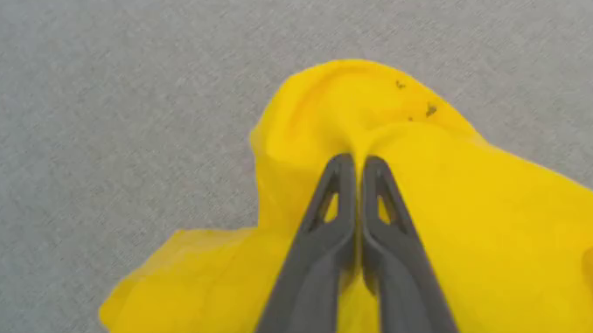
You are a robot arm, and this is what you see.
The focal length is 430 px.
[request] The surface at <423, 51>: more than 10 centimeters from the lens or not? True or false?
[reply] true
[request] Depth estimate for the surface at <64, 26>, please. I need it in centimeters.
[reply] 27.8 centimeters
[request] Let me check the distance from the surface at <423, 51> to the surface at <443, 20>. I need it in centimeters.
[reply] 3.0 centimeters
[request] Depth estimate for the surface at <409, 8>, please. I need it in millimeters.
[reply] 268 millimeters
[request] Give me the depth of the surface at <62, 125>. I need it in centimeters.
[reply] 25.4 centimeters
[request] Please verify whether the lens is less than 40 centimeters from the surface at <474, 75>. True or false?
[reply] true
